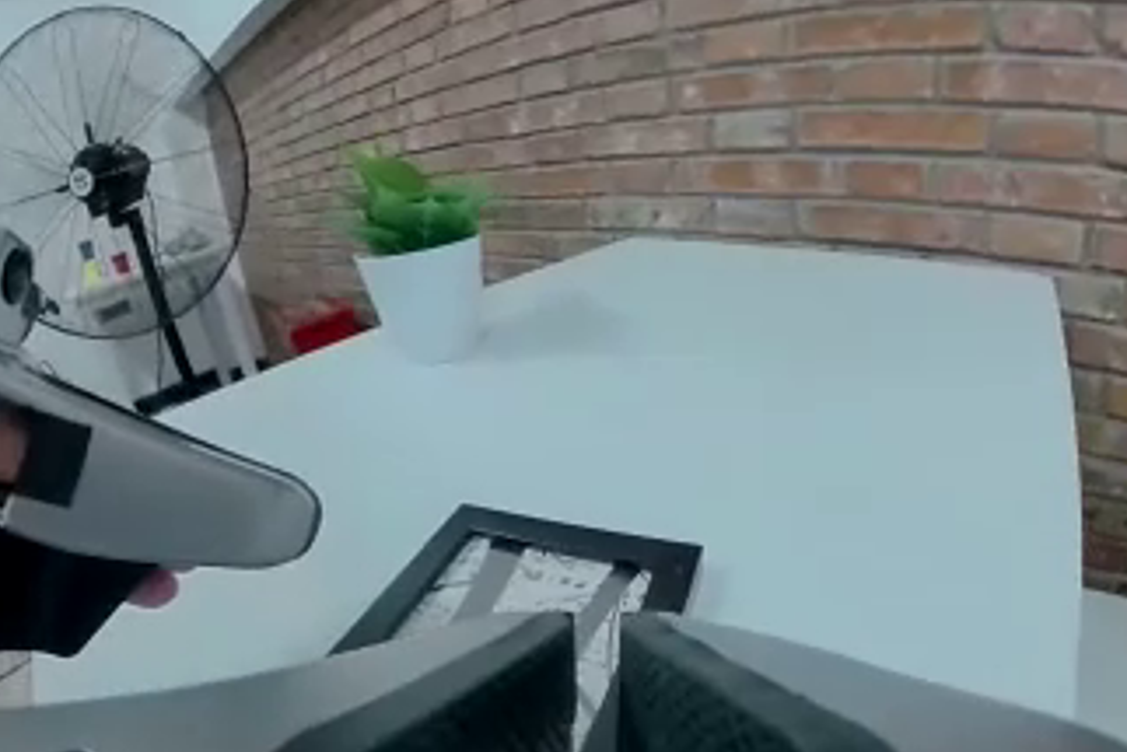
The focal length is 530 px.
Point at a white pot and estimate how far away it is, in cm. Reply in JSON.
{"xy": [432, 292], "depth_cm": 41.5}
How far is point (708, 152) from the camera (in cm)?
72.7
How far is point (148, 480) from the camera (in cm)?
9.2
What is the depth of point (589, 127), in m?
0.840
